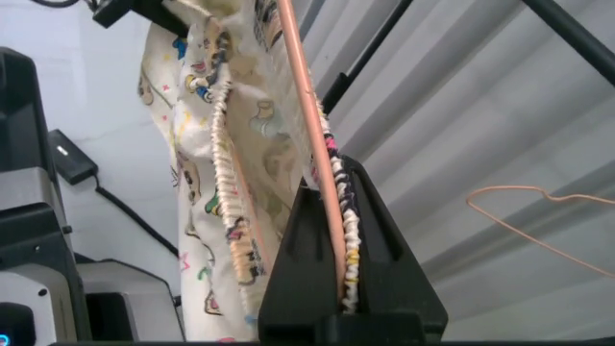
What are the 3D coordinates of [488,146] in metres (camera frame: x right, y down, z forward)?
(0.601, -0.089, 1.013)

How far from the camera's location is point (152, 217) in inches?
42.97

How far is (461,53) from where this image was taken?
1.07m

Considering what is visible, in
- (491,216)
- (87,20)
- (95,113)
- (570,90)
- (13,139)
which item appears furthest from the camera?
(87,20)

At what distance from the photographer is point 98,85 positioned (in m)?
1.26

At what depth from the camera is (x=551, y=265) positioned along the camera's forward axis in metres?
0.88

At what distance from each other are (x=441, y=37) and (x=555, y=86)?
15.62 inches

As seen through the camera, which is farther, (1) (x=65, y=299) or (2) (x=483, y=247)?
(2) (x=483, y=247)

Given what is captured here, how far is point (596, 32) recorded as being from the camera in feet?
2.48

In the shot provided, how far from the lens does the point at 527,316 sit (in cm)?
93.1

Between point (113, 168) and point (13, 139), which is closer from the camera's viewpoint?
point (13, 139)

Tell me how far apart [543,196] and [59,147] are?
1.53 meters

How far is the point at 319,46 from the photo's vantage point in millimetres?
1602

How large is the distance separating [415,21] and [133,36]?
1308mm

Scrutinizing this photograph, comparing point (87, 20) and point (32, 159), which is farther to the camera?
point (87, 20)

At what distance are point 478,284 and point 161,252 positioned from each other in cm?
108.1

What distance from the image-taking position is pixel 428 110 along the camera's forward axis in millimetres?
1187

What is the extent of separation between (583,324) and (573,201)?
33.1cm

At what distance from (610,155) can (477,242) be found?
44.4 cm

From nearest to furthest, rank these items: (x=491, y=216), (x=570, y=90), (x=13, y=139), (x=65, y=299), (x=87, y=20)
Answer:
(x=65, y=299)
(x=13, y=139)
(x=570, y=90)
(x=491, y=216)
(x=87, y=20)

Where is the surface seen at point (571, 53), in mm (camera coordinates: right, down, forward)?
(701, -318, 807)

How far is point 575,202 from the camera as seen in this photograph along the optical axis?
835 millimetres

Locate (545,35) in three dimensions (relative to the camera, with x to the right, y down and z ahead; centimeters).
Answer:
(67.0, -38.8, 85.5)
